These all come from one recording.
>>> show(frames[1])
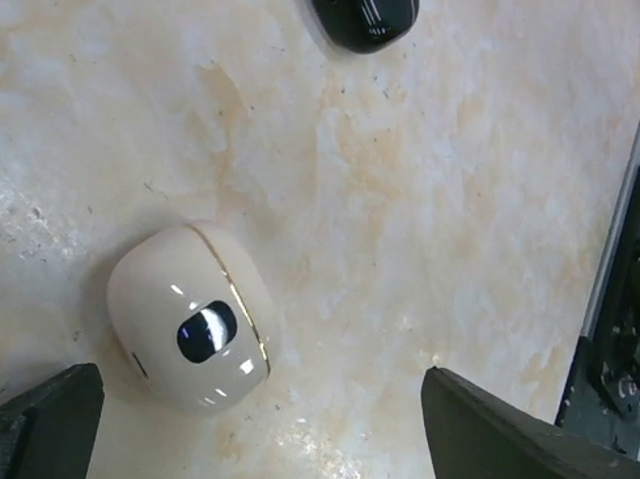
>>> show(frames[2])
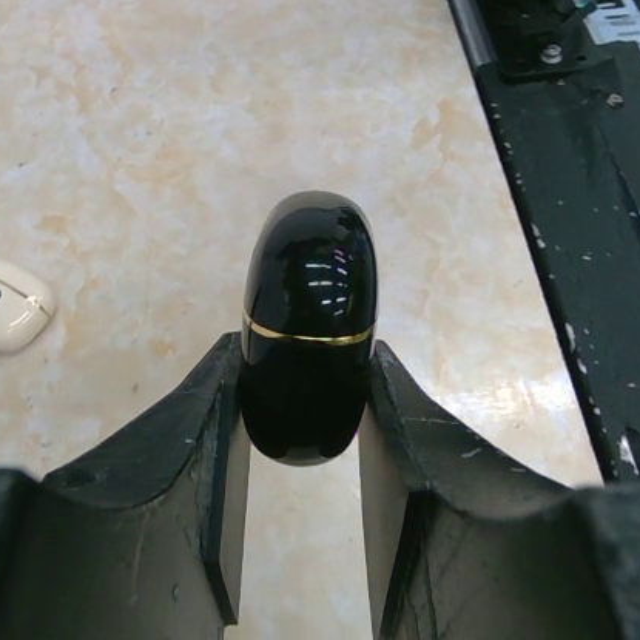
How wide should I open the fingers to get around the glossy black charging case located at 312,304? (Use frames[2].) 2.1 cm or so.
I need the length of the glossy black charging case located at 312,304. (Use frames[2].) I make the glossy black charging case located at 312,304 about 4.8 cm.
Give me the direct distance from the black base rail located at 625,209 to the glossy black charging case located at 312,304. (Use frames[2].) approx 34.3 cm
